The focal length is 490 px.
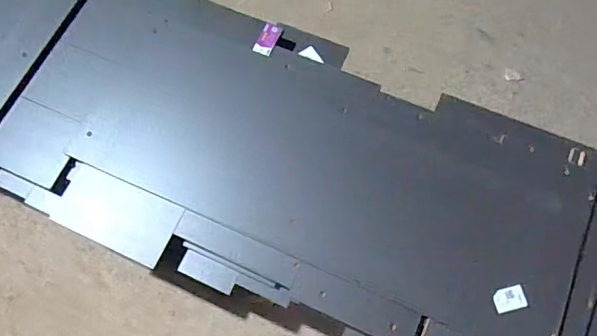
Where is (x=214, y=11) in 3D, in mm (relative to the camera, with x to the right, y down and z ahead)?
(-205, -384, 1196)

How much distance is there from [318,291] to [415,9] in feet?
3.289

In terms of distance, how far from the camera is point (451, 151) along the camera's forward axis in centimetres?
108.7

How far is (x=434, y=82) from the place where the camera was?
149.3cm

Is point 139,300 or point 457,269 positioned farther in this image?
point 139,300

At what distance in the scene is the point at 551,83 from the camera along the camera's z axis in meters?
1.498

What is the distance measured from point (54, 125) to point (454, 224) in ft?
3.043

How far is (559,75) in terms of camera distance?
1493mm

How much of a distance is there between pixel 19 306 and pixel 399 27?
4.700 ft

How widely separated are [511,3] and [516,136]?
24.08 inches

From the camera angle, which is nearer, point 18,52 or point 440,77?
point 18,52

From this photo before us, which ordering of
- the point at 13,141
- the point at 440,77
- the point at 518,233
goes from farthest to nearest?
the point at 440,77 → the point at 13,141 → the point at 518,233

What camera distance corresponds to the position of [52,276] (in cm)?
141.7

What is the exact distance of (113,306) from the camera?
54.50 inches

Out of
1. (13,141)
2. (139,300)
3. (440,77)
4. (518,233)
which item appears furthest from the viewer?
(440,77)

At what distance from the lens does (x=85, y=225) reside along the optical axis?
119.2cm

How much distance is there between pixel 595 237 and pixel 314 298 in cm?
59.1

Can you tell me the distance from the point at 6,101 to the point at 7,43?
150mm

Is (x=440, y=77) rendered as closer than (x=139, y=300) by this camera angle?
No

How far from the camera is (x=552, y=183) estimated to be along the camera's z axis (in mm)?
1021

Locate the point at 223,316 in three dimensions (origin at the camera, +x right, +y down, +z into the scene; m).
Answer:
(-0.199, 0.396, 1.299)

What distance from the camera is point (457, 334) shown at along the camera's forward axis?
96.5cm

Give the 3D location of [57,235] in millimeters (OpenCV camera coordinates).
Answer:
(-704, 198, 1423)
